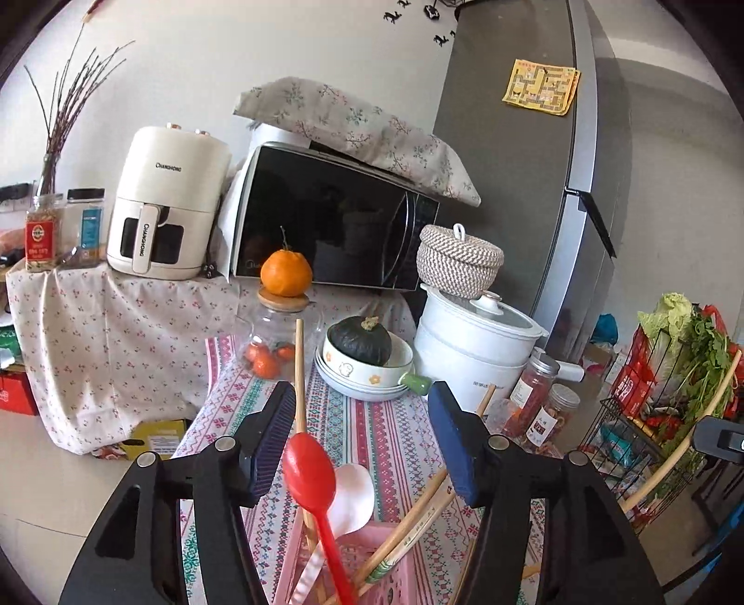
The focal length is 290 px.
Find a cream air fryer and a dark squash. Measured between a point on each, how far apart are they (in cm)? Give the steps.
Cream air fryer: pixel (174, 171), depth ≈ 38.7 cm
Dark squash: pixel (357, 337), depth ≈ 44.0 cm
Gap in the image plane ≈ 44.6 cm
Depth gap = 44.0 - 38.7 = 5.3 cm
Total distance = sqrt(gap in the image plane^2 + depth gap^2) = sqrt(44.6^2 + 5.3^2) = 44.9 cm
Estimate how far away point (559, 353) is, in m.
0.754
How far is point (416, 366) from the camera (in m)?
0.507
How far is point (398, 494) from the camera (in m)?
0.284
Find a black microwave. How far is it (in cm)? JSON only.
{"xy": [355, 219], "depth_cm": 57.7}
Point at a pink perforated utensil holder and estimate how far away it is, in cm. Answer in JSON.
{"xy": [360, 545], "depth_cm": 15.3}
